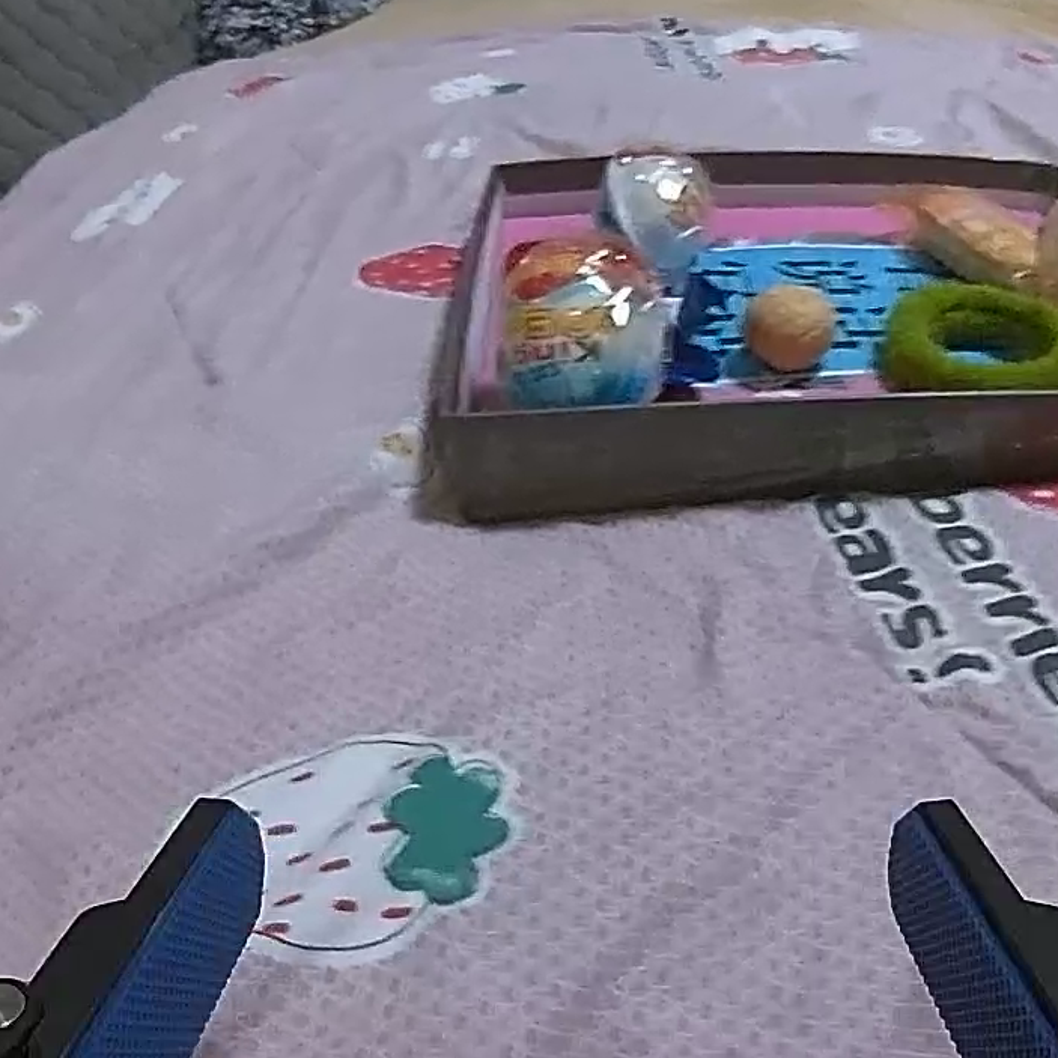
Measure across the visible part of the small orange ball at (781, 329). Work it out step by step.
True size ≈ 3.3 cm
Endpoints: (742, 326), (834, 333)
Size in pixels = √((834 − 742)² + (333 − 326)²) = 92 px
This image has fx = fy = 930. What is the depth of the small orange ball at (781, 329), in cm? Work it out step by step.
Distance = focal length × true size ÷ size in pixels = 930 × 3.3 ÷ 92 = 33.4 cm
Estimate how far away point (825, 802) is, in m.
0.192
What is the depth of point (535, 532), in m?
0.278
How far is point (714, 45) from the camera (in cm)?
72.0
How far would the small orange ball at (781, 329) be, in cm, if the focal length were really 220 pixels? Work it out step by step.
Distance = focal length × true size ÷ size in pixels = 220 × 3.3 ÷ 92 = 7.9 cm
